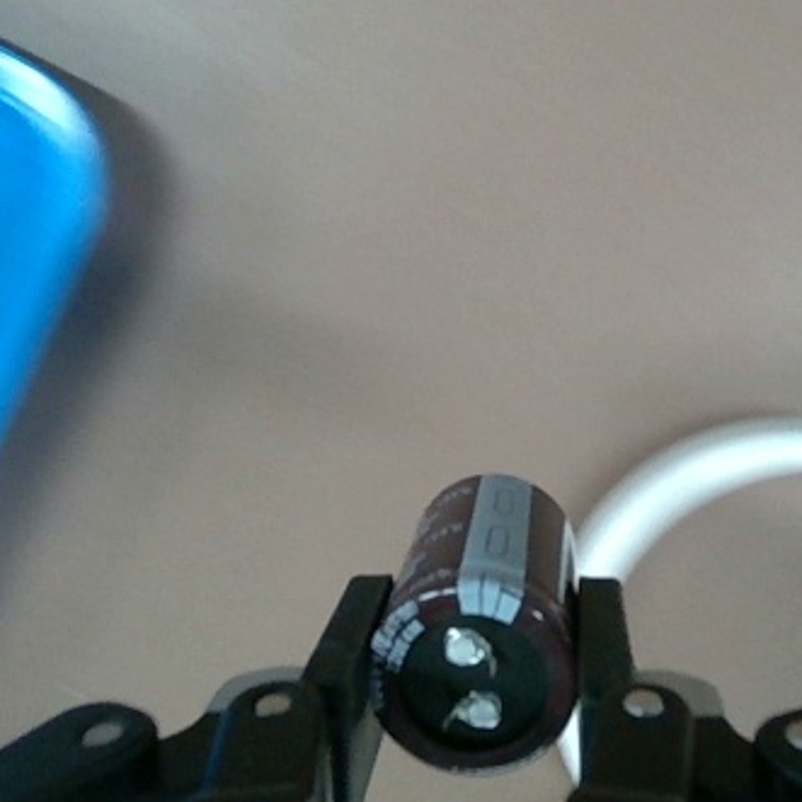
Is the breadth of the capacitor located at (476, 638) smaller than 2 inches?

Yes

Guess how far the capacitor located at (476, 638) is from the lens.

5 inches

